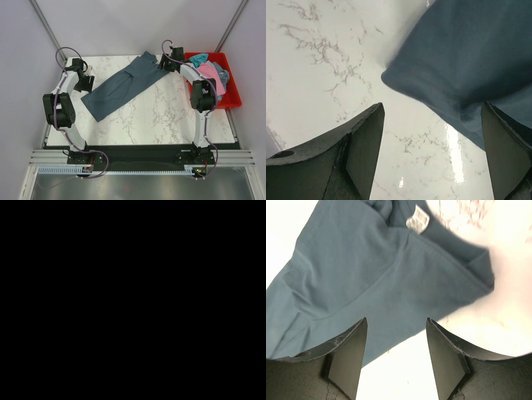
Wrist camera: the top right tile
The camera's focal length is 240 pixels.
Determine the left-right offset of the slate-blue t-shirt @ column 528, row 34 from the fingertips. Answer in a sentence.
The lateral shift required before the jaws line up with the slate-blue t-shirt @ column 528, row 34 is 8.0 cm to the right.
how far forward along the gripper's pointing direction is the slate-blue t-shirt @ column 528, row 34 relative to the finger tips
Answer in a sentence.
The forward distance from the fingertips along the approach axis to the slate-blue t-shirt @ column 528, row 34 is 7.2 cm.
